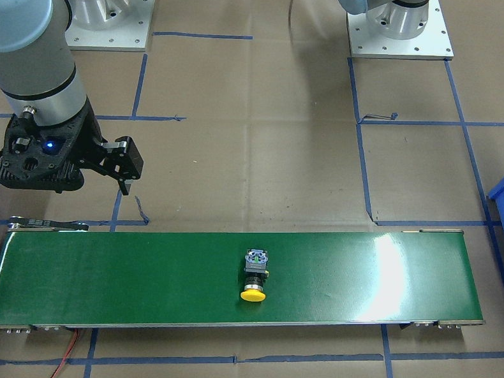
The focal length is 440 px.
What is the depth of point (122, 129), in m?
0.94
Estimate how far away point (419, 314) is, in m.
0.71
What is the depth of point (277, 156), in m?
0.93
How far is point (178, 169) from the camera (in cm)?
90.6
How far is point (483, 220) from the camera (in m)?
0.88
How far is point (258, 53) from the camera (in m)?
1.07
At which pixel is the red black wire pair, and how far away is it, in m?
(76, 333), 0.736 m
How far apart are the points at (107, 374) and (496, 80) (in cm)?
101.9
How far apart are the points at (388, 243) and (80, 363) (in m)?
0.55
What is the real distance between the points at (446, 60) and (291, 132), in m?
0.44
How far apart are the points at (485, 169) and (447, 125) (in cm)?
12.5
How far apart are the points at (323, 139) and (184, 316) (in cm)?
45.7
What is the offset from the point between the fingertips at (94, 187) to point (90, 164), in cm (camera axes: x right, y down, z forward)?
2.7, -3.5, -7.5
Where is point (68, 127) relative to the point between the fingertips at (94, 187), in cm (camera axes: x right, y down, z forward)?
3.2, -7.6, -14.1
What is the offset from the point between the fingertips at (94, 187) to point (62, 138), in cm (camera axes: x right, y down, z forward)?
3.0, -6.3, -15.2
